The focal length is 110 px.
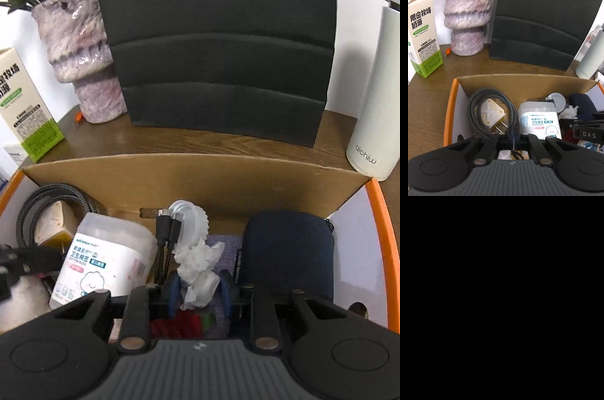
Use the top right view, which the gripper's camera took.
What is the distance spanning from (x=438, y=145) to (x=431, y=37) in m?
0.23

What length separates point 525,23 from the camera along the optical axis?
227 mm

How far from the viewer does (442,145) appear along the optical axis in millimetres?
160

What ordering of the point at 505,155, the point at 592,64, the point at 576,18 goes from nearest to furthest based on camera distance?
1. the point at 505,155
2. the point at 576,18
3. the point at 592,64

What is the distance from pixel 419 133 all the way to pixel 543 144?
0.21 metres

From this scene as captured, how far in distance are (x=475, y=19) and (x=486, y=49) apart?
127 millimetres

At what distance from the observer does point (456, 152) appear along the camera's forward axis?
64mm

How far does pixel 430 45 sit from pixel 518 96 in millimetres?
239

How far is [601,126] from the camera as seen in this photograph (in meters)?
0.09

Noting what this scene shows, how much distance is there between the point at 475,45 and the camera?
0.29 metres

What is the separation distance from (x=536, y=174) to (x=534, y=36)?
0.29 meters

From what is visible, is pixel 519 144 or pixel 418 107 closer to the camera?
pixel 519 144

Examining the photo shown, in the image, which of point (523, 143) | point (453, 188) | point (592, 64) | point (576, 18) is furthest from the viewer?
point (592, 64)

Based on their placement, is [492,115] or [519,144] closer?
[519,144]

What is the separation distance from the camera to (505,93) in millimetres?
205

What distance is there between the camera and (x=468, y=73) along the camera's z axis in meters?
0.26

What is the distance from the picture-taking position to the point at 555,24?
219 millimetres

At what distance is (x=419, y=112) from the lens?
185 millimetres

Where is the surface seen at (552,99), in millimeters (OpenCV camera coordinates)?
(91, 4, 208)

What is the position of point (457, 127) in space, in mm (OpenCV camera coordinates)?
(-63, 38, 134)

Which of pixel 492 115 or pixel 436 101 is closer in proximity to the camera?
pixel 492 115

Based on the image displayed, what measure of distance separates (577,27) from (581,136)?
27.1cm

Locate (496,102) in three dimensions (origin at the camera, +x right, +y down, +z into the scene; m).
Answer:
(-0.017, 0.008, 0.202)
